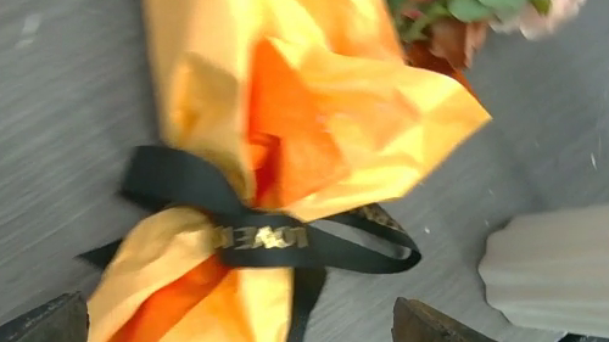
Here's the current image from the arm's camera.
end effector to the black ribbon seen at (263, 239) axial (mm): 83
the black ribbon seen at (263, 239) side relative to gripper (left/right): right
fingertip-to-orange paper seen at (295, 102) distance (mm): 147
